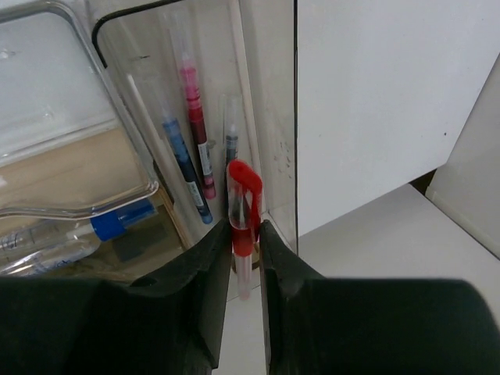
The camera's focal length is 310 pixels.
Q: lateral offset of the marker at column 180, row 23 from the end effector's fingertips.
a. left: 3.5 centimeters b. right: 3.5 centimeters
a
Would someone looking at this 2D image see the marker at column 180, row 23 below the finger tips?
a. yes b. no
b
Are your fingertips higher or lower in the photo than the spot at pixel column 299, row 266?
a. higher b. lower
a
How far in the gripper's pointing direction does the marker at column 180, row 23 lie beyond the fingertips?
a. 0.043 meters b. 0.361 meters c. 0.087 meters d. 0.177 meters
c
